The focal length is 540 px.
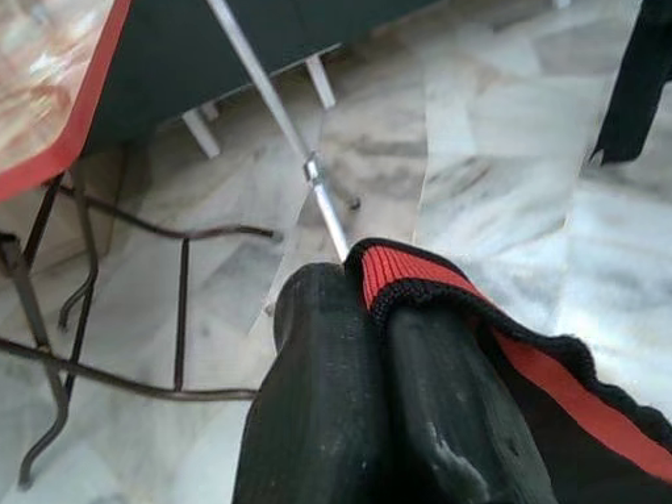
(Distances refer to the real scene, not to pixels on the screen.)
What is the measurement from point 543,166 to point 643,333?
0.432 metres

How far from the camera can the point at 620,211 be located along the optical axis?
100.4cm

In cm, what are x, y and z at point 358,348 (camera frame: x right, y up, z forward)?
(0.3, -1.2, 6.7)

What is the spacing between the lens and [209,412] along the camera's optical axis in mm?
1039

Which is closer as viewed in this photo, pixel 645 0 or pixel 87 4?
pixel 87 4

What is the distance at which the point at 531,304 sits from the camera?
0.948m

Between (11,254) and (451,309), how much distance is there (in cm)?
80.3

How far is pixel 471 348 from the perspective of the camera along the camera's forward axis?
2.70 inches

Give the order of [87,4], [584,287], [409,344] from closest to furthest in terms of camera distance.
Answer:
[409,344] < [87,4] < [584,287]

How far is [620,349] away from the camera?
0.849 m

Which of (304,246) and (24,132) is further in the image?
(304,246)

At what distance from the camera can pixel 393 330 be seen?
71mm

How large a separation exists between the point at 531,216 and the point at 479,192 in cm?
13.5

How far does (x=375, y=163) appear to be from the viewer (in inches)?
53.33

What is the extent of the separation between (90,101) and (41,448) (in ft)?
2.735

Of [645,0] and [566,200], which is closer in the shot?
[645,0]

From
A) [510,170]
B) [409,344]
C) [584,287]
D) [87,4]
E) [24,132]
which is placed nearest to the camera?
[409,344]

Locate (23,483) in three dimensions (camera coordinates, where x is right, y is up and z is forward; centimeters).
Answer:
(-62.9, -46.5, 106.0)

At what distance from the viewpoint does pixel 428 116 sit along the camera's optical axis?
4.603 ft

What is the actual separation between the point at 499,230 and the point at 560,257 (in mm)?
135

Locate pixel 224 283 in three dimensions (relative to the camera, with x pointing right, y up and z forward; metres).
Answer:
(-0.265, -0.075, 1.265)

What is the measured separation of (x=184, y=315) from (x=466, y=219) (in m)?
0.610

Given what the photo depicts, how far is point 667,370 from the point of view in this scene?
80.6 centimetres
